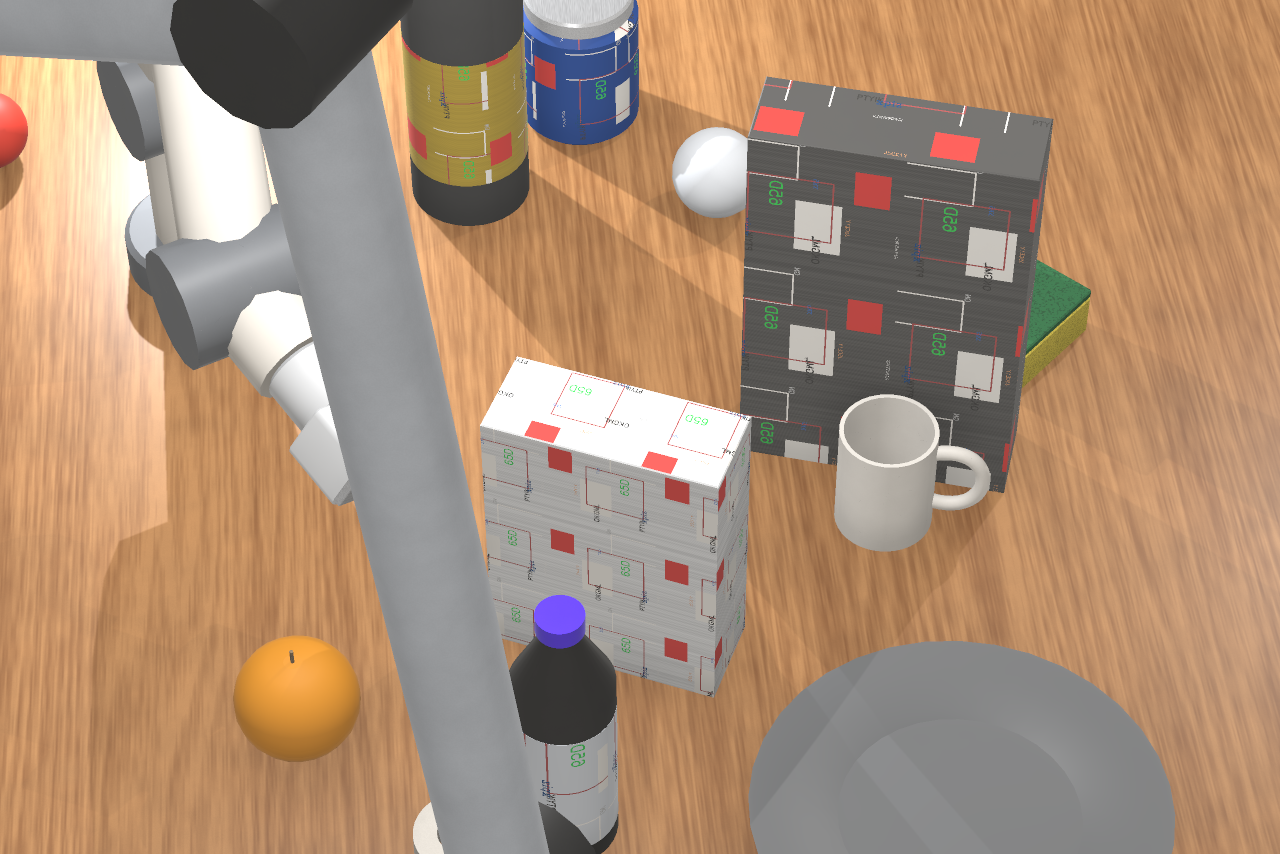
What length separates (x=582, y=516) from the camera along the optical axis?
206.8cm

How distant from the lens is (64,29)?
151.6 cm

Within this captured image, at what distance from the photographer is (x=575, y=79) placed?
2462 millimetres

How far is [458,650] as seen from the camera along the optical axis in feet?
5.62

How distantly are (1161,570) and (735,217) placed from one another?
0.44 meters

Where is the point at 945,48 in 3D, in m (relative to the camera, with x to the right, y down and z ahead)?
(0.239, -0.296, 2.593)

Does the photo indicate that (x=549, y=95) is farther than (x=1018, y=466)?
Yes

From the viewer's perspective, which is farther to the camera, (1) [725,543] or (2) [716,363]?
(2) [716,363]

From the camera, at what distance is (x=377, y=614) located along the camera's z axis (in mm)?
2203

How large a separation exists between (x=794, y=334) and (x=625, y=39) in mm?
354

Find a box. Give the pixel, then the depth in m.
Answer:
[619, 519], 2.058 m

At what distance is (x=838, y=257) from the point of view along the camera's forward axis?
214.8 centimetres

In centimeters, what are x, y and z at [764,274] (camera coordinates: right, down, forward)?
(8.2, -10.0, 217.4)

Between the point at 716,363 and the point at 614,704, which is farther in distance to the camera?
the point at 716,363

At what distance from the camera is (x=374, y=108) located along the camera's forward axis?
149.3 cm

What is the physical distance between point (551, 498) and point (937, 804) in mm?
311

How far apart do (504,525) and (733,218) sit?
17.67 inches

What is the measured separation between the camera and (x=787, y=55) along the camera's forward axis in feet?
8.49
